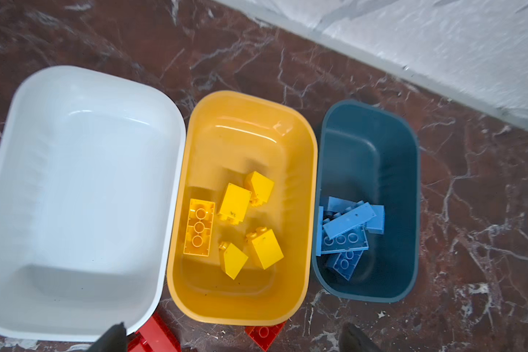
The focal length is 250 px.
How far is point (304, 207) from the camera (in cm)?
31.2
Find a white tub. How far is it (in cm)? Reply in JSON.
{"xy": [67, 266], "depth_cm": 28.3}
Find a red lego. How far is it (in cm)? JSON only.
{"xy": [264, 334], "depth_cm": 31.7}
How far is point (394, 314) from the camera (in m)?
0.396
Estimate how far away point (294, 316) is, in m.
0.351
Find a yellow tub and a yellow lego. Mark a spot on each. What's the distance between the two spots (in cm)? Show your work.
Yellow tub: pixel (247, 134), depth ~ 35.4 cm
Yellow lego: pixel (261, 240), depth ~ 31.4 cm
Offset across the image ~ 13.8 cm
Depth offset = 35.4 - 31.4 = 4.0 cm
Distance = sqrt(offset across the image**2 + depth offset**2) = sqrt(13.8**2 + 4.0**2) = 14.4 cm
